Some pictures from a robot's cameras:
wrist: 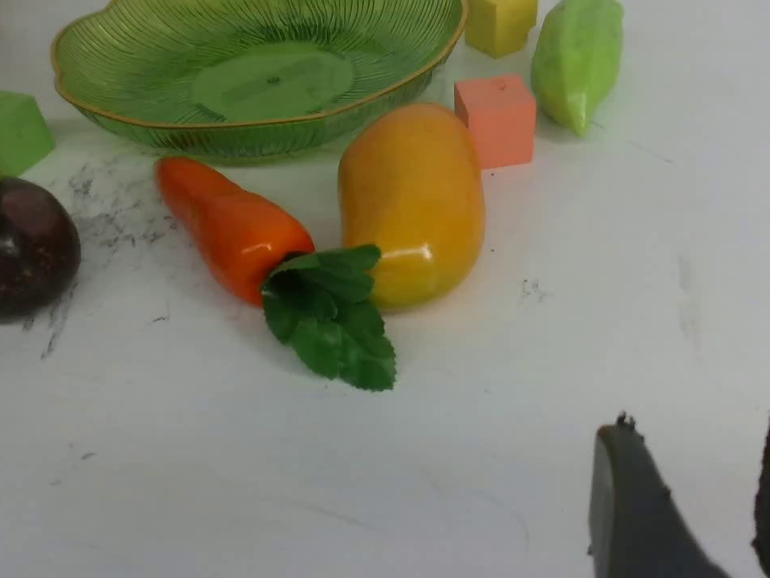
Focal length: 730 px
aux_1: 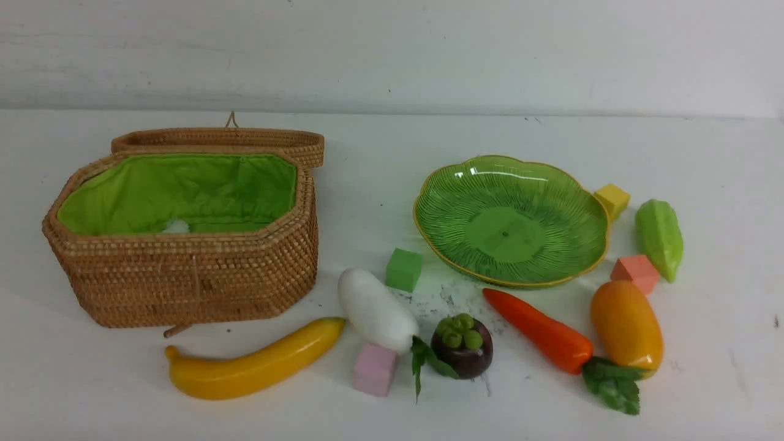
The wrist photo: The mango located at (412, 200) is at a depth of 11 inches.
